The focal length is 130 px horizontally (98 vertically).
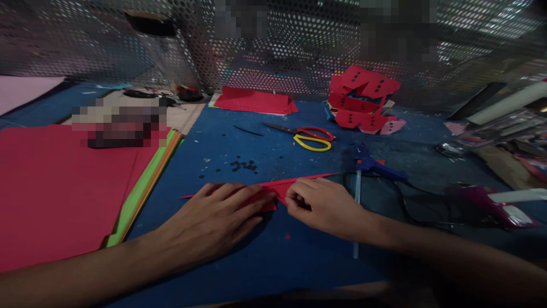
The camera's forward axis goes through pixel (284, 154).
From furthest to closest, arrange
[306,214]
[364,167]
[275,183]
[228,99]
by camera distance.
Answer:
1. [228,99]
2. [364,167]
3. [275,183]
4. [306,214]

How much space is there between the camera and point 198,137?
303 millimetres

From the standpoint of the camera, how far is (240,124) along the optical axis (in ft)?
1.158

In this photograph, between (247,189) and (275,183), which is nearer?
(247,189)

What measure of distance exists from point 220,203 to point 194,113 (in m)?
0.339

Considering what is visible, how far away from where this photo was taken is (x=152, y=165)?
243 mm

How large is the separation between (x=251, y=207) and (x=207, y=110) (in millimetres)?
365

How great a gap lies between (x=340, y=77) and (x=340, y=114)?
13.1cm

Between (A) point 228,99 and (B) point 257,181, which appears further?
(A) point 228,99

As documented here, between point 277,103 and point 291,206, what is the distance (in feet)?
1.312

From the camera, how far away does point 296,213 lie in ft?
0.635

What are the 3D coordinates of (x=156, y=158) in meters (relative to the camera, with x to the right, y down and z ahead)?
(-0.242, 0.010, 0.254)

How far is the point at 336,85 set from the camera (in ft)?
1.236

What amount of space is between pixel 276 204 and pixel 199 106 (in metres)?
0.409

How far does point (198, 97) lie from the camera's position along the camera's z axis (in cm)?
39.8

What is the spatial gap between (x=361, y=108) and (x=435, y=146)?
0.291 meters

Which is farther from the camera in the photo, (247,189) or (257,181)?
(257,181)

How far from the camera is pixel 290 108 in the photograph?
0.435 metres

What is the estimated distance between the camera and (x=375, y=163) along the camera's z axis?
299 mm

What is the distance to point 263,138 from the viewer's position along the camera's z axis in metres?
0.334

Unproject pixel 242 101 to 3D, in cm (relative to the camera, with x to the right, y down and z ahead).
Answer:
(-13.1, -22.1, 41.9)

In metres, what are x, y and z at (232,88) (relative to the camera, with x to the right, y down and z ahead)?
(-0.166, -0.287, 0.436)

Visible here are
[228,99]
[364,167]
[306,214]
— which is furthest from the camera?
[228,99]
